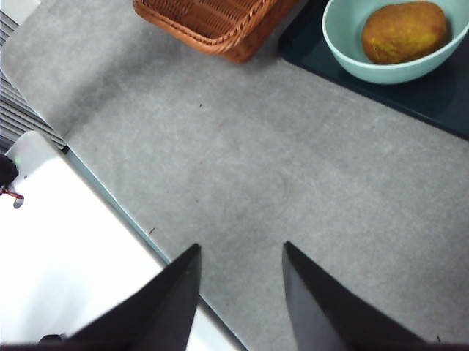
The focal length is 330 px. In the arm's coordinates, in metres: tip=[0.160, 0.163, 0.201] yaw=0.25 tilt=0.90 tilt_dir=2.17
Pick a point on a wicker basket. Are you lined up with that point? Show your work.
Wicker basket: pixel (235, 38)
Going straight down, the gripper lands at: (327, 300)
Error right in the image: about -0.051 m
Error up in the image: about 0.242 m
Image right, in the arm's axes = (cos(yaw), sin(yaw)) = (cos(0.25), sin(0.25)) = (0.969, 0.247)
Image up, in the arm's axes = (-sin(yaw), cos(yaw)) = (-0.247, 0.969)
Move = error right * image right + error up * image up = -0.051 * (0.969, 0.247) + 0.242 * (-0.247, 0.969) = (-0.109, 0.222) m
New position = tip + move = (0.160, 0.163) + (-0.109, 0.222) = (0.051, 0.385) m
Length of the move = sqrt((-0.109)^2 + 0.222^2) = 0.247 m
Lined up (within 0.02 m)? 0.247 >= 0.02, so no
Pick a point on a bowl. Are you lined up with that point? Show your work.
Bowl: pixel (344, 17)
Going straight down, the gripper lands at: (327, 300)
Error right in the image: about 0.053 m
Error up in the image: about 0.253 m
Image right, in the arm's axes = (cos(yaw), sin(yaw)) = (cos(0.25), sin(0.25)) = (0.969, 0.247)
Image up, in the arm's axes = (-sin(yaw), cos(yaw)) = (-0.247, 0.969)
Move = error right * image right + error up * image up = 0.053 * (0.969, 0.247) + 0.253 * (-0.247, 0.969) = (-0.011, 0.258) m
New position = tip + move = (0.160, 0.163) + (-0.011, 0.258) = (0.149, 0.421) m
Length of the move = sqrt((-0.011)^2 + 0.258^2) = 0.258 m
Lined up (within 0.02 m)? 0.258 >= 0.02, so no
